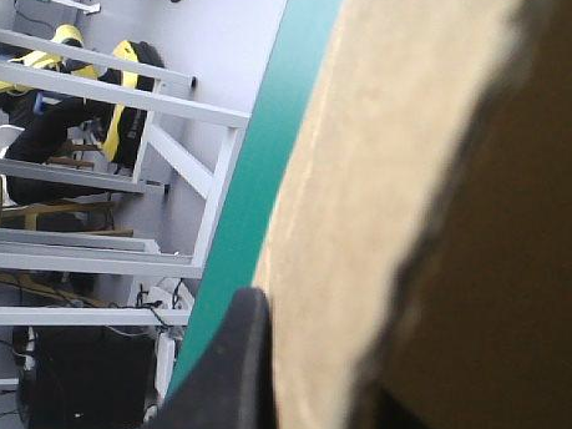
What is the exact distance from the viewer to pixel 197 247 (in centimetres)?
216.5

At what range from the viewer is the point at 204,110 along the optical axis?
6.269 ft

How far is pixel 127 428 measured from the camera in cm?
225.0

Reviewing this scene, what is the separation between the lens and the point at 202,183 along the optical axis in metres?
2.28

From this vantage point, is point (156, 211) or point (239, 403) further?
point (156, 211)

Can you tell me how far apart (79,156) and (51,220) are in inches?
15.86

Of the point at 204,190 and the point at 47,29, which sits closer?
the point at 204,190

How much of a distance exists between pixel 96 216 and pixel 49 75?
2.09m

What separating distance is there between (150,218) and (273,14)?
1.23m

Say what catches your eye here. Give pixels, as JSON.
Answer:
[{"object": "box", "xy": [423, 150]}]

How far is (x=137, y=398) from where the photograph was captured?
2234mm

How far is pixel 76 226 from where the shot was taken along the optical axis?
361.3 cm

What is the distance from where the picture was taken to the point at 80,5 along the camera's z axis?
14.840ft

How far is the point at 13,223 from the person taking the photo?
3509 mm

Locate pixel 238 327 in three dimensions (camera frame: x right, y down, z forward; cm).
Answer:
(-0.8, 1.8, 10.0)

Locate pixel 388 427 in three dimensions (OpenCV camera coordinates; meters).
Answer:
(0.012, 0.024, 0.074)

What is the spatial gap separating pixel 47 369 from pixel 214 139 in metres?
1.03

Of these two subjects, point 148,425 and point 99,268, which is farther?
point 99,268
